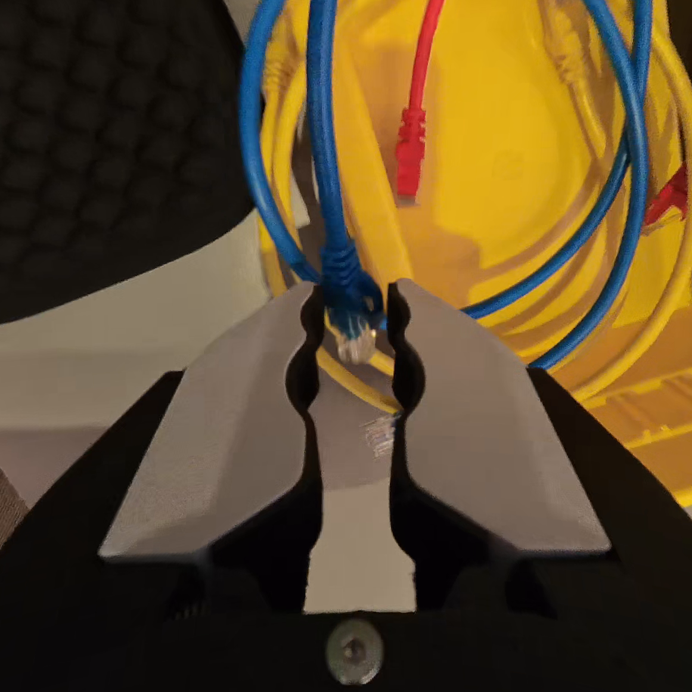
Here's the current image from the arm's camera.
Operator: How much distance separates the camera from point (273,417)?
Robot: I'd estimate 8.6 cm.
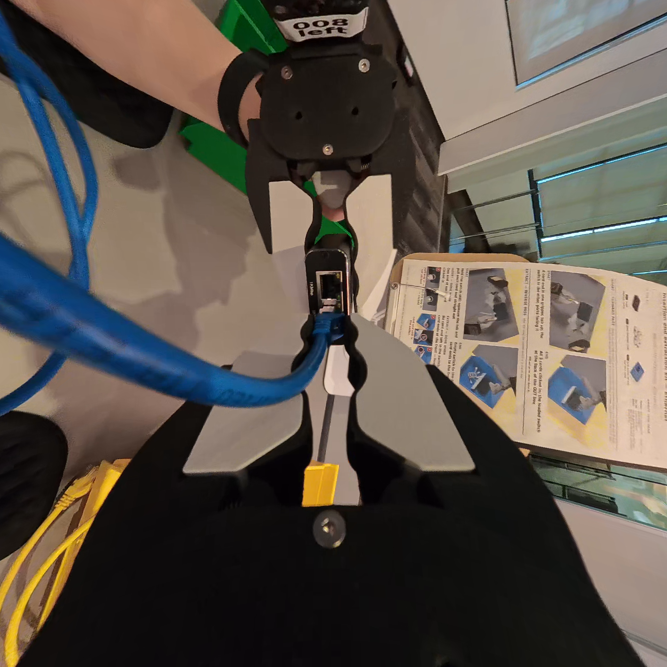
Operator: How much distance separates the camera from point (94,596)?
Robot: I'd estimate 4.5 cm.
